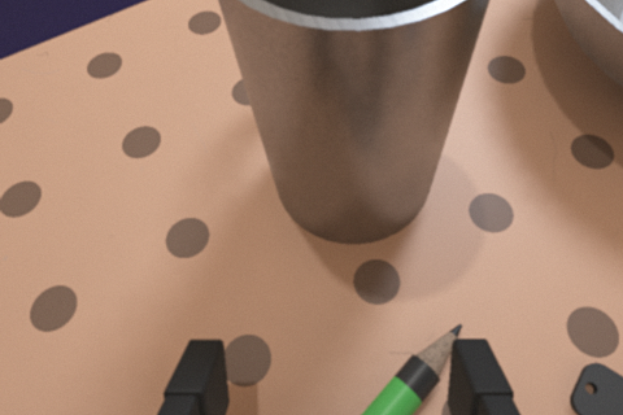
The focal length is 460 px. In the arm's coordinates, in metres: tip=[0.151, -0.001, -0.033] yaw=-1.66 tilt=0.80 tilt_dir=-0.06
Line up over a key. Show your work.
Key: pixel (613, 403)
Where the gripper would land, going straight down: (340, 381)
Error right in the picture ≈ 0.092 m
Error up in the picture ≈ -0.008 m
Picture right, in the arm's axes = (cos(yaw), sin(yaw)) = (cos(-1.66), sin(-1.66)) = (-0.089, -0.996)
Picture up, in the arm's axes = (-sin(yaw), cos(yaw)) = (0.996, -0.089)
Move = error right × picture right + error up × picture up = 0.092 × (-0.089, -0.996) + (-0.008) × (0.996, -0.089) = (-0.016, -0.091) m
New position = tip + move = (0.151, -0.001) + (-0.016, -0.091) = (0.135, -0.092) m
Length of the move = √((-0.016)² + (-0.091)²) = 0.092 m
Lined up already (within 0.02 m)? 0.092 ≥ 0.02, so no
